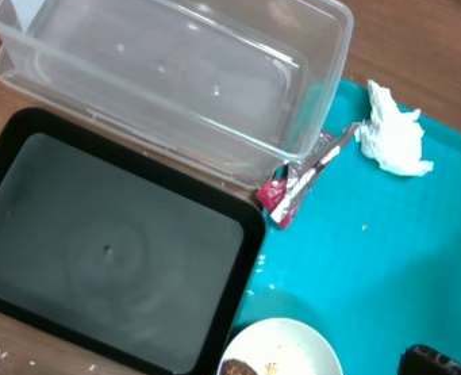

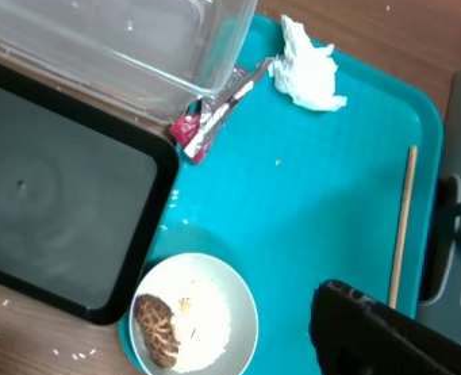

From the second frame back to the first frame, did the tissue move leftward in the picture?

no

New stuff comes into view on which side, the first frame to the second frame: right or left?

right

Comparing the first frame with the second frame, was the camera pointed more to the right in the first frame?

no

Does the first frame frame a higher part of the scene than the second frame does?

yes

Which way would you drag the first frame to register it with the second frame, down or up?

up

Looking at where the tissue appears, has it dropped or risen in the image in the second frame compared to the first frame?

risen

